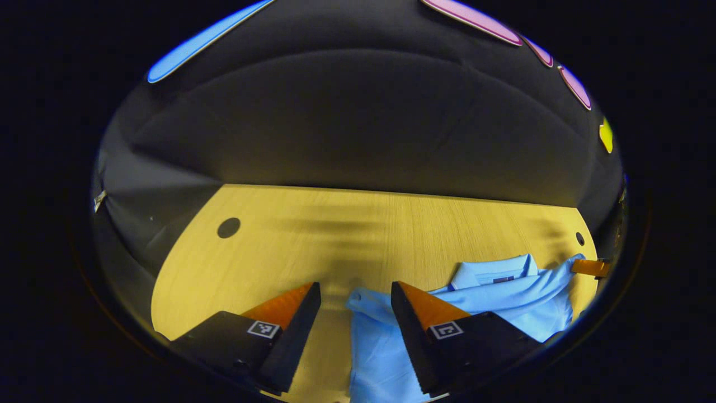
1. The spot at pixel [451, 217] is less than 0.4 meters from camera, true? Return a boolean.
true
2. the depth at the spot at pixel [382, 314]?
Its depth is about 16.8 centimeters.
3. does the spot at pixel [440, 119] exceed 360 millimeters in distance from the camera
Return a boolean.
false
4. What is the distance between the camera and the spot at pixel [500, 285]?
Close to 16.9 centimeters.
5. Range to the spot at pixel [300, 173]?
Maybe 27.3 centimeters.
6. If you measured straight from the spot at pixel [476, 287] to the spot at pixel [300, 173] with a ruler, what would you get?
Somewhere around 32.1 centimeters.
